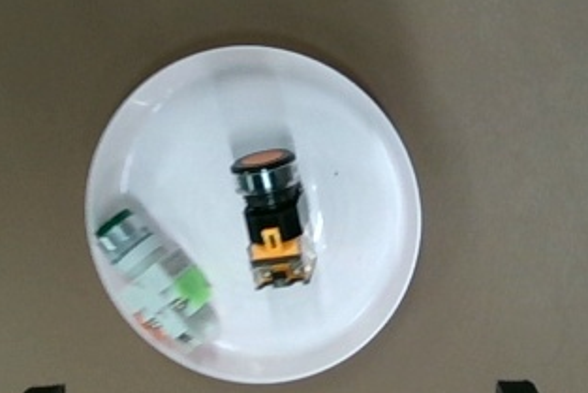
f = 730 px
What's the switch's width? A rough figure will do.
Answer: Maybe 0.03 metres.
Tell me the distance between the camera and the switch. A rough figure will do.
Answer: The switch sits about 0.37 metres away.
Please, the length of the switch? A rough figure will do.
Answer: Around 0.07 metres long.
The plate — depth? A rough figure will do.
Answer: The plate sits about 0.39 metres away.
